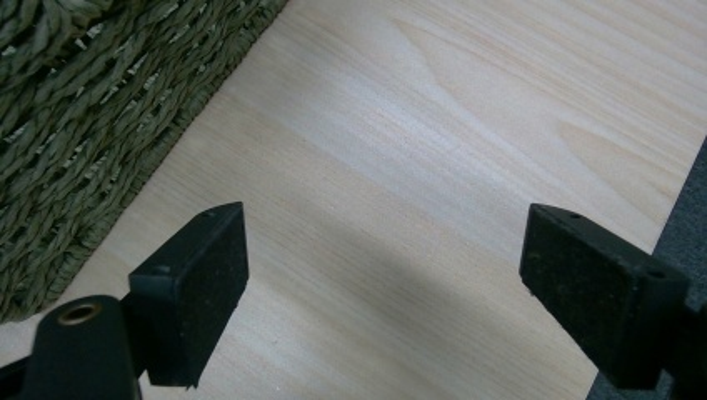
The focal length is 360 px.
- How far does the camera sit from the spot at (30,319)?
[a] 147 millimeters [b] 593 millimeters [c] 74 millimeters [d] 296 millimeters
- a
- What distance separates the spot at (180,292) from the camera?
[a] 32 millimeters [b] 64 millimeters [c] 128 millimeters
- b
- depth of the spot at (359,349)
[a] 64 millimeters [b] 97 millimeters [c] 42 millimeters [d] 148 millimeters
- d
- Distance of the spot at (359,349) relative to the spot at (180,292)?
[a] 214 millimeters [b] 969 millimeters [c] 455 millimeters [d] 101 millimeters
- d
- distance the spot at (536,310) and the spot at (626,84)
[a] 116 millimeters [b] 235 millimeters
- a
